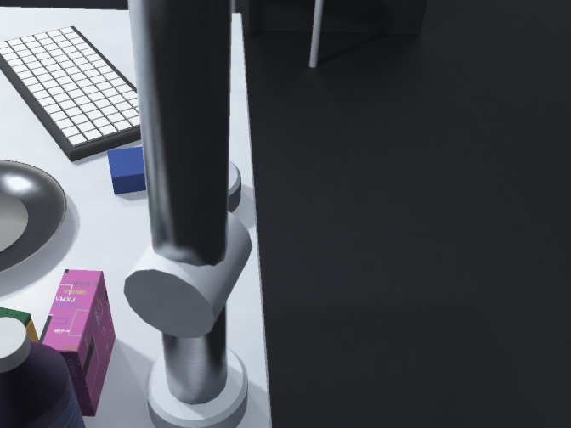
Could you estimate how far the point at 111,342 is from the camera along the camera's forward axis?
539mm

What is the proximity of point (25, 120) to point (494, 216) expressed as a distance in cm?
143.5

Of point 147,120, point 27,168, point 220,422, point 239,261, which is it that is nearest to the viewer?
point 147,120

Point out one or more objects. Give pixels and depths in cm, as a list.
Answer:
- keyboard (71, 90): 81.6 cm
- bottle (18, 381): 37.0 cm
- block (127, 170): 68.8 cm
- box (82, 333): 45.0 cm

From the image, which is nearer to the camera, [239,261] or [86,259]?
[239,261]

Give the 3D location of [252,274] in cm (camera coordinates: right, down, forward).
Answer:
(-3.2, 6.0, 61.8)

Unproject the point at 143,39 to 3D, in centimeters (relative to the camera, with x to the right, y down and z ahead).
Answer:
(-6.3, -7.7, 27.9)

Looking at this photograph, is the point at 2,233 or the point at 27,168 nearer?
the point at 2,233

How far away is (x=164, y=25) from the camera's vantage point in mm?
269

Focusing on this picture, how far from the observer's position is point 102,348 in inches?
19.98

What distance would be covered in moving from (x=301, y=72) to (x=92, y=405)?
2.066 m

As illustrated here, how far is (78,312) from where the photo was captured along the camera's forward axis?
1.521ft

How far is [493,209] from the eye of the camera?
1882 mm

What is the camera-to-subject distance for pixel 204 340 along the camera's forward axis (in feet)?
1.381

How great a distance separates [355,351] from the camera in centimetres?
146.7

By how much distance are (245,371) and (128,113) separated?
0.413m

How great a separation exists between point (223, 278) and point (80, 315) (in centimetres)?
14.2

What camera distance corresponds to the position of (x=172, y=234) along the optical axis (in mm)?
354
